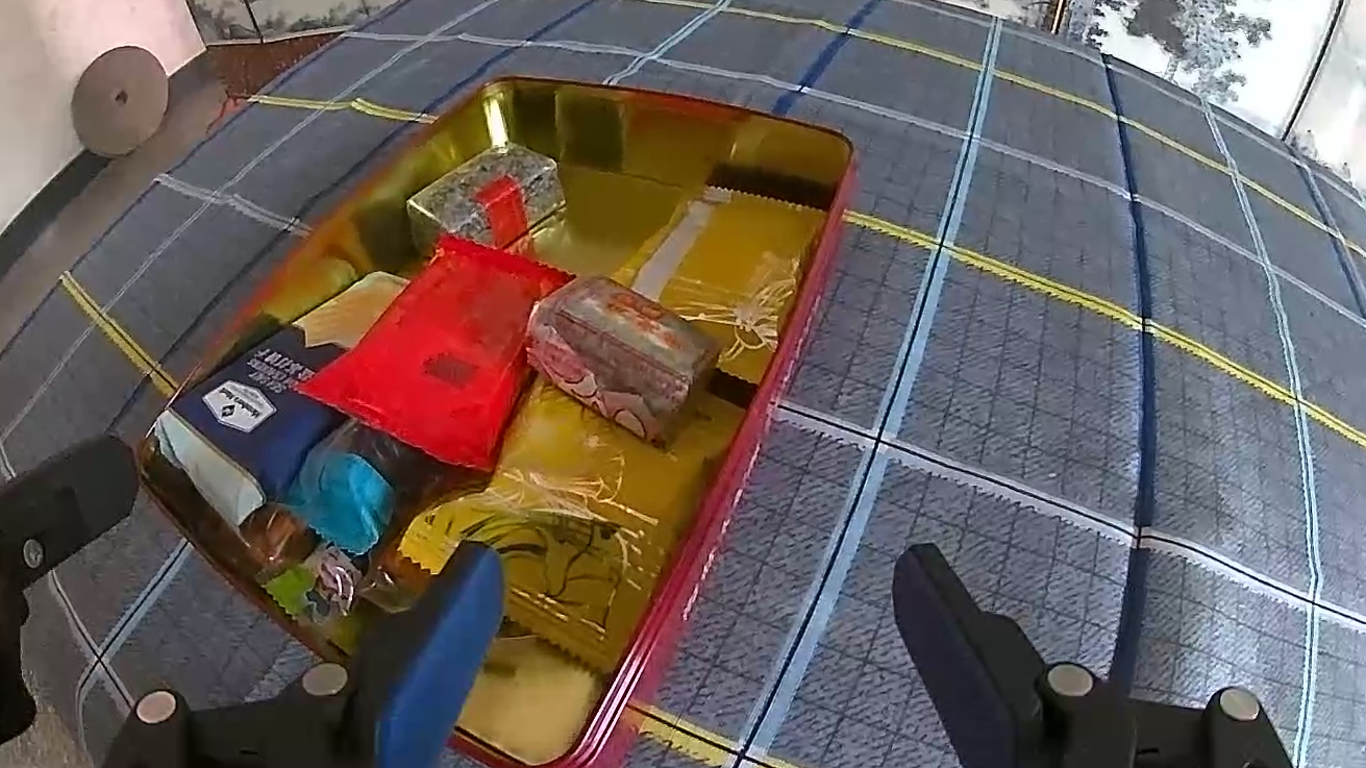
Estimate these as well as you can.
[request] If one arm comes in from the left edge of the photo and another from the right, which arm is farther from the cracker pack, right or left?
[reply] Right
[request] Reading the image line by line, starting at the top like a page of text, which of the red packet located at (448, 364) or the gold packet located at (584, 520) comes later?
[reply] The gold packet
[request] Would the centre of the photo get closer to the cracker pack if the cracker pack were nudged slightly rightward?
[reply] Yes
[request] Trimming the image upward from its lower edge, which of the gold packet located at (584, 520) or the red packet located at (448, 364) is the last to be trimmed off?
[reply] The red packet
